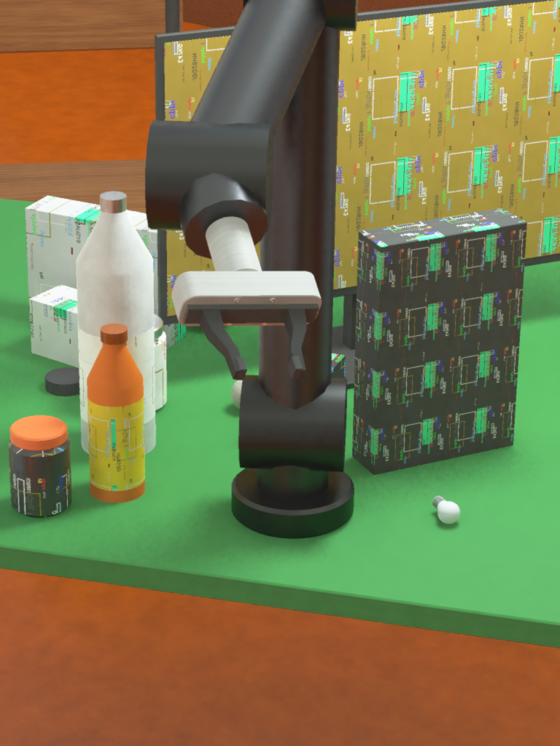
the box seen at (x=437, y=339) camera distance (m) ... 2.43
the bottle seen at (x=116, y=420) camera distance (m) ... 2.36
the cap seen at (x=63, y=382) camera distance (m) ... 2.65
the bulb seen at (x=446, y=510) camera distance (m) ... 2.35
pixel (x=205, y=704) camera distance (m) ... 3.29
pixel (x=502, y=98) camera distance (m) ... 2.71
